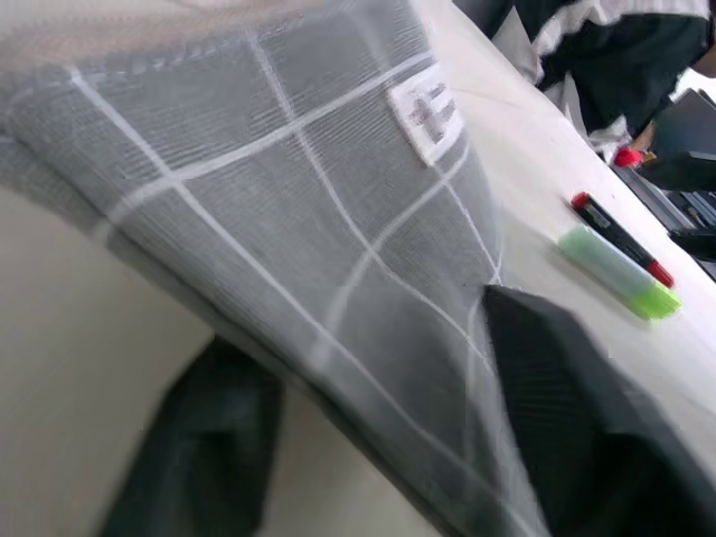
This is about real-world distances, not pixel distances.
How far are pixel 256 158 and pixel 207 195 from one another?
1.6 centimetres

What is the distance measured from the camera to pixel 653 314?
1.007ft

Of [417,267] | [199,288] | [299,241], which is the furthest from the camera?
[417,267]

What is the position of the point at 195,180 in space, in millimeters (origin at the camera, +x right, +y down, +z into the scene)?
(-25, -14, 69)

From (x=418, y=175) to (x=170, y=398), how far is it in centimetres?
8.8

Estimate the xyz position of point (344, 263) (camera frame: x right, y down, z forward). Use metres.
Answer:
(-0.002, -0.001, 0.091)

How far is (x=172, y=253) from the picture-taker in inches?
2.43

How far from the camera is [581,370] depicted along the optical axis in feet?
0.216

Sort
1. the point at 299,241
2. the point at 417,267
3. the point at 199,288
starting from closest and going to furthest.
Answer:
the point at 199,288 → the point at 299,241 → the point at 417,267

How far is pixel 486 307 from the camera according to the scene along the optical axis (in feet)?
0.285

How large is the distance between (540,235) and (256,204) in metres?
0.251

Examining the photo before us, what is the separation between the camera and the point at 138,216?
0.198ft

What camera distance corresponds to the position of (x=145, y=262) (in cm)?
6.2

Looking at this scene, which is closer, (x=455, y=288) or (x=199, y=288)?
(x=199, y=288)

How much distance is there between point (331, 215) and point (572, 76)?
995mm

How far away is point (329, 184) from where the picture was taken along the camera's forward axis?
0.321ft

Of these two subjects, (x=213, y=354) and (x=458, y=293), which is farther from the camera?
(x=458, y=293)

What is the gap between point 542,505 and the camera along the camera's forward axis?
70 mm

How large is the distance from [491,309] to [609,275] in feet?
0.840

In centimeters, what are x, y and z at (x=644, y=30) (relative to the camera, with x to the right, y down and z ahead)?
(54.2, -45.0, 81.4)

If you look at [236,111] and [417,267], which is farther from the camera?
[417,267]

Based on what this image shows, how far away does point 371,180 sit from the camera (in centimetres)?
11.0

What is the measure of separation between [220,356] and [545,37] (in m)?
0.955
